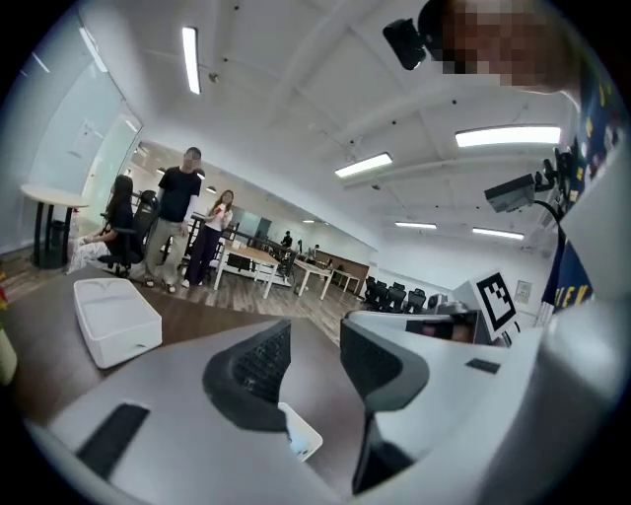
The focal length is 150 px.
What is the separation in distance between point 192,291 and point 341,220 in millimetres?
4151

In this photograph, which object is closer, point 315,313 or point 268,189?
point 315,313

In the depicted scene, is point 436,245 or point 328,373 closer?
point 328,373

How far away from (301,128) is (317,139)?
17.74 inches

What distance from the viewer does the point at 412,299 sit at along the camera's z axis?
337.7 cm

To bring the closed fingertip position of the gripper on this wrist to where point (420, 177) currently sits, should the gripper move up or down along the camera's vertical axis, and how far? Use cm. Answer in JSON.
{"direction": "up", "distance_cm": 164.3}

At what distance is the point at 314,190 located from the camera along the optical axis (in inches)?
156.02

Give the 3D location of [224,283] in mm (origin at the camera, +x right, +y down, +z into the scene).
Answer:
(-1652, 615, 2441)

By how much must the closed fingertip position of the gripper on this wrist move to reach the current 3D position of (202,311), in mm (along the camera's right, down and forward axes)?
(-479, 204, 403)

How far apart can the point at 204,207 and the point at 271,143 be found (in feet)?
14.23

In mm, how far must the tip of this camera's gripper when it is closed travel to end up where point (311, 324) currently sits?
788

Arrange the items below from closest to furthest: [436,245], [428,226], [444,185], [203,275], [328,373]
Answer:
[328,373] → [203,275] → [444,185] → [428,226] → [436,245]

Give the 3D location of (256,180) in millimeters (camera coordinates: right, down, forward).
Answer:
(-1337, -1584, 3124)

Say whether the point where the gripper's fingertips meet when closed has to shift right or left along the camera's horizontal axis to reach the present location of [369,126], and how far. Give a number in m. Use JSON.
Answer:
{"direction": "right", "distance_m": 0.985}

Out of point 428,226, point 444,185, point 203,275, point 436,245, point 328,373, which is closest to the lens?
point 328,373

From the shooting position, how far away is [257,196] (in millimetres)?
5713

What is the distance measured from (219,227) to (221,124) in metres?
2.52

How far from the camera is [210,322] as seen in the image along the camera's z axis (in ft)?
1.56

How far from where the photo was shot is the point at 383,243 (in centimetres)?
572.6

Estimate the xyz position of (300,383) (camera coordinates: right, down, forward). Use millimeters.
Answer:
(-45, 402, 359)

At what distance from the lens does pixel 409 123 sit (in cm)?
176.7

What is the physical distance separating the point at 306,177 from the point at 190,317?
399.1 cm

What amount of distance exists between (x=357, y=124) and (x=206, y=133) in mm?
3139

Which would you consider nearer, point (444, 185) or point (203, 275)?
point (203, 275)

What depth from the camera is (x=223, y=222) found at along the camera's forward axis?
206.2cm

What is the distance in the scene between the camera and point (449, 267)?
387.5cm

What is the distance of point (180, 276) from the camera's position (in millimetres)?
1900
